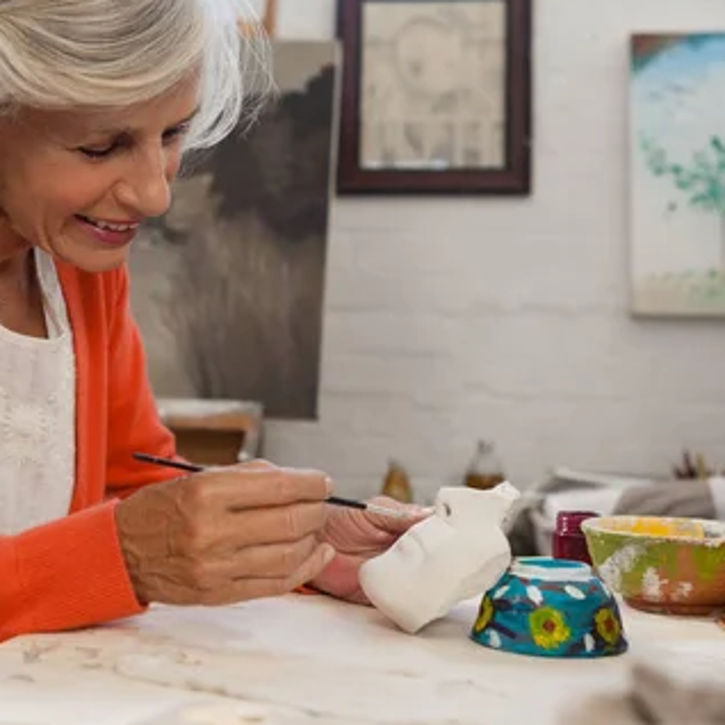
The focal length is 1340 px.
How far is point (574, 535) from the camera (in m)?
1.409
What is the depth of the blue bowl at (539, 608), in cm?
106.7
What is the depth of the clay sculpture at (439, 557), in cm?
114.1
